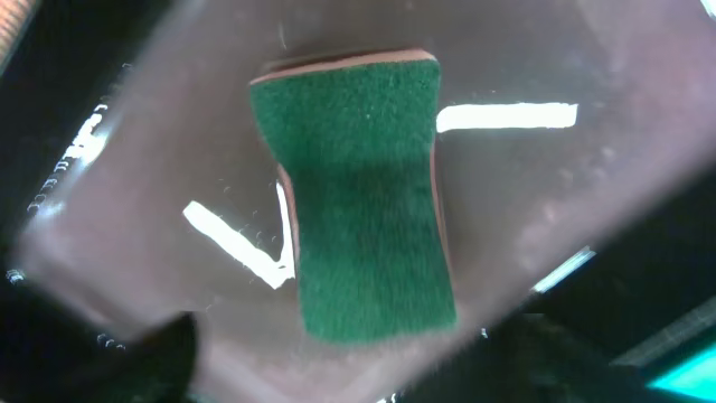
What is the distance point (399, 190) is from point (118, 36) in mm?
106

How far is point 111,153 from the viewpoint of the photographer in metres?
0.138

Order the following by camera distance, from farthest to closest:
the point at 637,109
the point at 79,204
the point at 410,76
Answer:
the point at 79,204, the point at 637,109, the point at 410,76

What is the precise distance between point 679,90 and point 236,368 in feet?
0.687

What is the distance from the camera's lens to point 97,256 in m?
0.154

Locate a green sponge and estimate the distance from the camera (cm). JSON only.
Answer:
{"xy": [360, 202], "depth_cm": 11.1}

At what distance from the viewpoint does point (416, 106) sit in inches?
3.98

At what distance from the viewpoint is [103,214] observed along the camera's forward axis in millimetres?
147

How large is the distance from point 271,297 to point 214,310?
27mm

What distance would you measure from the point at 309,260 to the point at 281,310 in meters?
0.051

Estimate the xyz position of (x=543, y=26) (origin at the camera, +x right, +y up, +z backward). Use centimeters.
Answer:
(6.0, 5.7, -11.7)

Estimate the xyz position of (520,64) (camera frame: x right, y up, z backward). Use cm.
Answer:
(5.4, 4.6, -12.1)

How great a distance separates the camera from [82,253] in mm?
154

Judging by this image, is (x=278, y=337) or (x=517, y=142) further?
(x=278, y=337)

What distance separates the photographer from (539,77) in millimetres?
122

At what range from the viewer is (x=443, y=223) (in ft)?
0.464

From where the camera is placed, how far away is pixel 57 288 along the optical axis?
0.524ft

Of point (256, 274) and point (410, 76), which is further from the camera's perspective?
point (256, 274)
